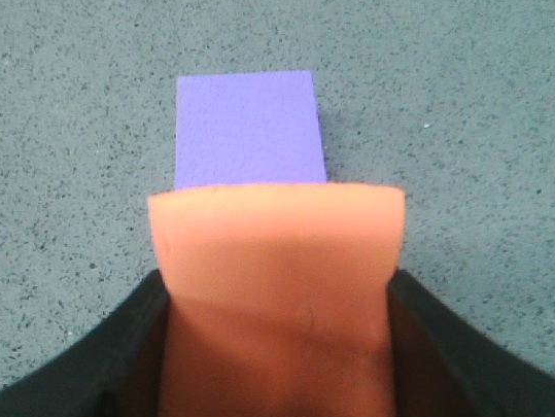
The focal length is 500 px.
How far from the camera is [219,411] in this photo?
0.10 metres

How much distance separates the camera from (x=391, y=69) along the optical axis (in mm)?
303

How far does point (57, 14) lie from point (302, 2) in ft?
0.53

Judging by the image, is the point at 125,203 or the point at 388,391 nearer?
the point at 388,391

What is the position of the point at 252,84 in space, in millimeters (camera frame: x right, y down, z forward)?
(-11, -55, 222)

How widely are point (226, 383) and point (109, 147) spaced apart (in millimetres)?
204

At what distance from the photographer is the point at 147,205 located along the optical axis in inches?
10.30

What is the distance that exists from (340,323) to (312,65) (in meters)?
0.23

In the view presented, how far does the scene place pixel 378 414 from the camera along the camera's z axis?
103 mm

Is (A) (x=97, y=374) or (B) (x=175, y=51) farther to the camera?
(B) (x=175, y=51)

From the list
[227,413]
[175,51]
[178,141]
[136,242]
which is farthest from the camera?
[175,51]

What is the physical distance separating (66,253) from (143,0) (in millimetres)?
180

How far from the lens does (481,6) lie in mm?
327

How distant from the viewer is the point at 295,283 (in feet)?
0.35

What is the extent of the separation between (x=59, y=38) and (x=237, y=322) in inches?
11.01

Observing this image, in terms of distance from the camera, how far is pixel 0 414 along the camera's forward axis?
0.07 meters

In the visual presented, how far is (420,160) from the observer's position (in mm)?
273

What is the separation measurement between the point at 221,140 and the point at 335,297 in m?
0.12

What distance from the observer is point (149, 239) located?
0.830ft

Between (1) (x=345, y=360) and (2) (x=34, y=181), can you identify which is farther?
(2) (x=34, y=181)

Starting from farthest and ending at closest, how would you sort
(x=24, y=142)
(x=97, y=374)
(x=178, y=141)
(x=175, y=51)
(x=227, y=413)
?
1. (x=175, y=51)
2. (x=24, y=142)
3. (x=178, y=141)
4. (x=227, y=413)
5. (x=97, y=374)

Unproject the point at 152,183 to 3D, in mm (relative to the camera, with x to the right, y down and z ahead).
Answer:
(-66, -13, 267)

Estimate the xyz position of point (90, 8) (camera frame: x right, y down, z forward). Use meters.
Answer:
(-0.123, -0.131, 0.328)
